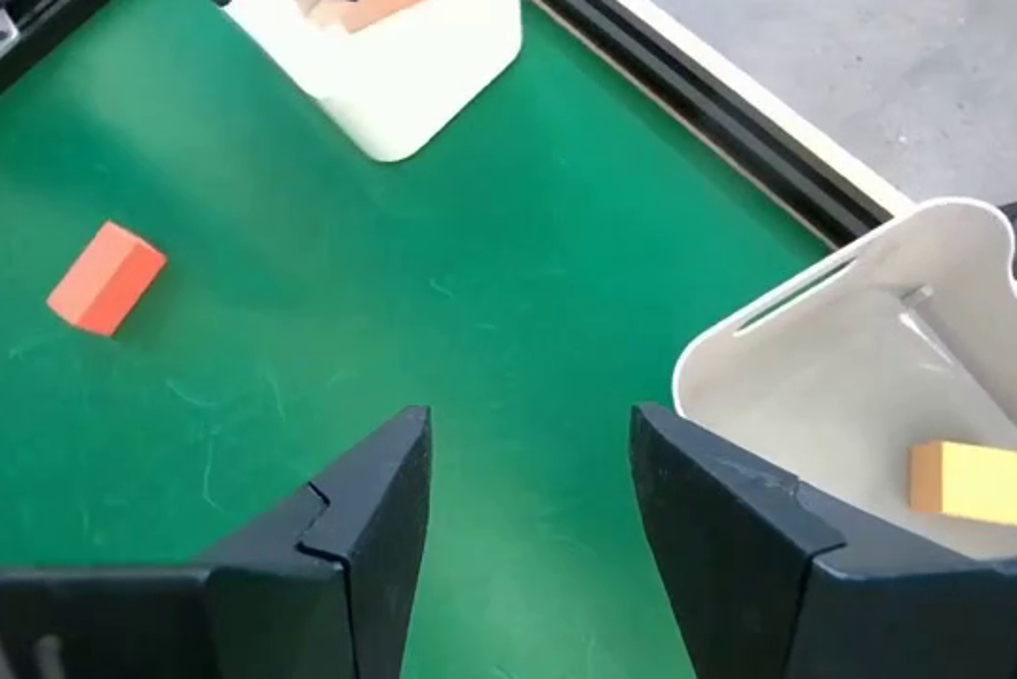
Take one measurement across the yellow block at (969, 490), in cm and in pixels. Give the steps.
True size ~ 2.9 cm
Edge pixels: (966, 518), (975, 445)
Size in the image = sqrt((975 - 966)**2 + (518 - 445)**2) = 74 px
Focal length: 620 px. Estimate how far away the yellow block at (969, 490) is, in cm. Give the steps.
Depth = focal length * true size / size in the image = 620 * 2.9 / 74 = 24.3 cm
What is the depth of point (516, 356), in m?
0.331
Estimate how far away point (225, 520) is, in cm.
34.3
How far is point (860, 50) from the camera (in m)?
1.189
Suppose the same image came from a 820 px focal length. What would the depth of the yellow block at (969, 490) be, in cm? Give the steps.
Depth = focal length * true size / size in the image = 820 * 2.9 / 74 = 32.1 cm
